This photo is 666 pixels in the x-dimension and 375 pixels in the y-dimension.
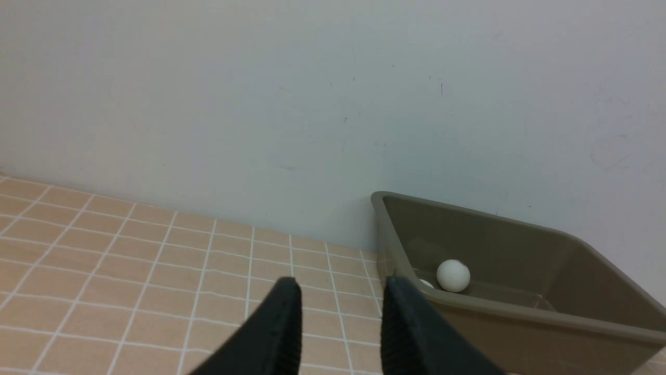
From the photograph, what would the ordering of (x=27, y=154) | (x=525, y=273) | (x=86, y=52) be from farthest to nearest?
(x=525, y=273), (x=27, y=154), (x=86, y=52)

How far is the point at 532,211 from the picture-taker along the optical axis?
2.103ft

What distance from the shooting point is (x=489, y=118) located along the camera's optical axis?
58.5 cm

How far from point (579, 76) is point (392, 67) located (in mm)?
231

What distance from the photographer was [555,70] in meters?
0.57

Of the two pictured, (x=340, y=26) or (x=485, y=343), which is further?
(x=340, y=26)

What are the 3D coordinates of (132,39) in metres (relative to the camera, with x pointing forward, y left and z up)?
(0.514, 0.221, 0.167)

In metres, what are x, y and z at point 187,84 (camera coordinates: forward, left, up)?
(0.538, 0.170, 0.125)

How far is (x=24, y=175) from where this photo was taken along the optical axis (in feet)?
1.86

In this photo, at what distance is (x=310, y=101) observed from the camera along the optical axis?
1.829ft

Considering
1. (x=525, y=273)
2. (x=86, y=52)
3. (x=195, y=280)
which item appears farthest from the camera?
(x=525, y=273)

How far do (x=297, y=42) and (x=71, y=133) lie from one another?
284 mm

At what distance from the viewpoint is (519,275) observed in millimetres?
642

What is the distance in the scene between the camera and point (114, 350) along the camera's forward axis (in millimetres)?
363

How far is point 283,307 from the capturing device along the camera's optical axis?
0.10 meters

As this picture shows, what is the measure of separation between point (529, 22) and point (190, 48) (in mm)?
386

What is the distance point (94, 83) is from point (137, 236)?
7.04 inches

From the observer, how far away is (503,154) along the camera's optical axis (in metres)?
0.61

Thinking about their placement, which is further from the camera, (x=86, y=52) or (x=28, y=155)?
(x=28, y=155)

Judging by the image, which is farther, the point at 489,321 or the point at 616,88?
the point at 616,88

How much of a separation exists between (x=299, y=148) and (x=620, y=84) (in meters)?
0.40

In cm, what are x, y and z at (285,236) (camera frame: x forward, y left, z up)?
(61.2, 6.6, -5.7)

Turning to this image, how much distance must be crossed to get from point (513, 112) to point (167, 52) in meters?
0.42
